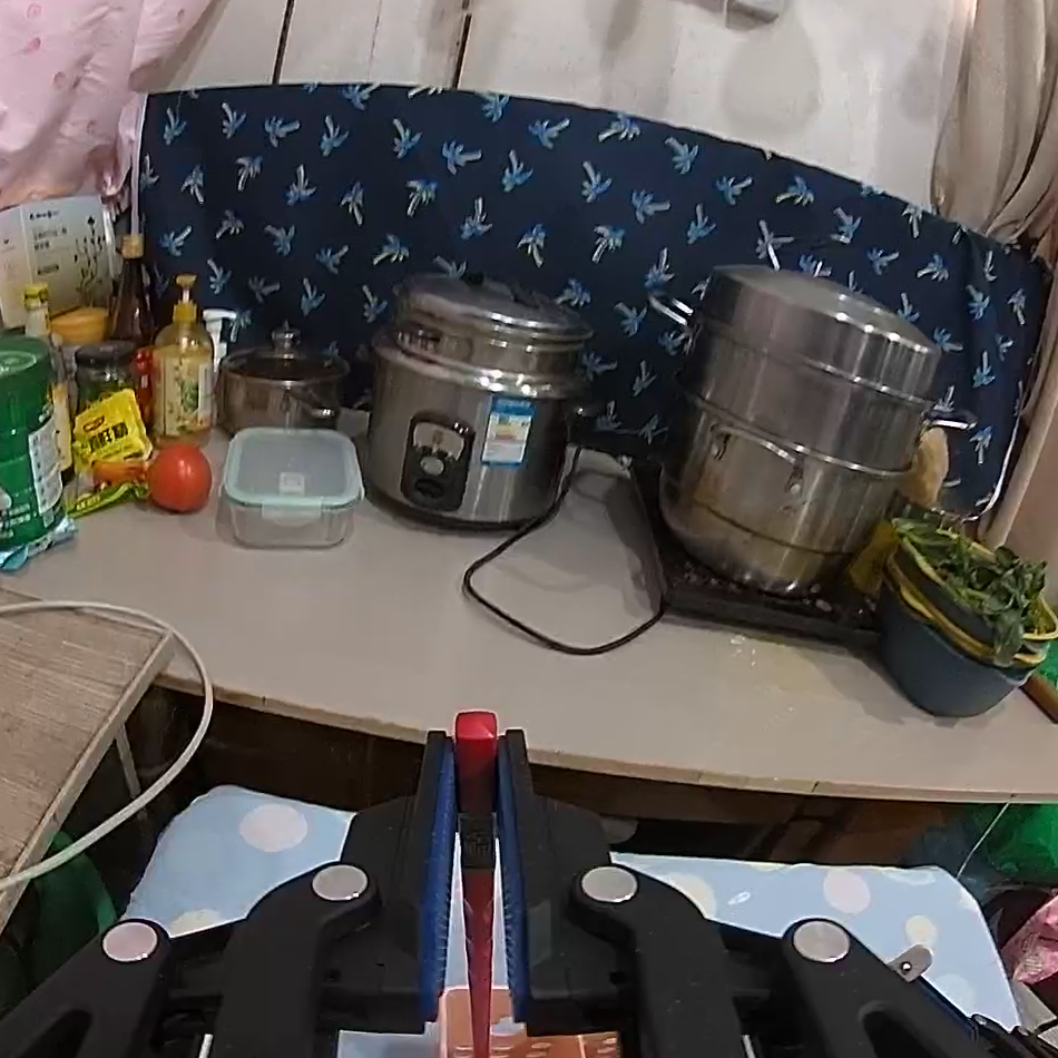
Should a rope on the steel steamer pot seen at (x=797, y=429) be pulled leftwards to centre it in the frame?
Yes.
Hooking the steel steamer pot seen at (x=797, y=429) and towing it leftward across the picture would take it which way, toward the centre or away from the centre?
Toward the centre.
